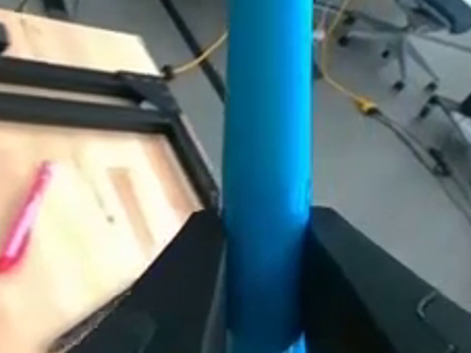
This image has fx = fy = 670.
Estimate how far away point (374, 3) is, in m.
4.423
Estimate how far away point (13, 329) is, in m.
0.465
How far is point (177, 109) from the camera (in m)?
0.747
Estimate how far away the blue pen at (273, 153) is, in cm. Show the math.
Real size ≈ 1.2 cm
Edge pixels: (225, 153), (310, 154)
Apparent size = √((310 - 225)² + (154 - 153)²) = 85 px
Depth = focal length · real size / apparent size = 670 · 1.2 / 85 = 9.5 cm
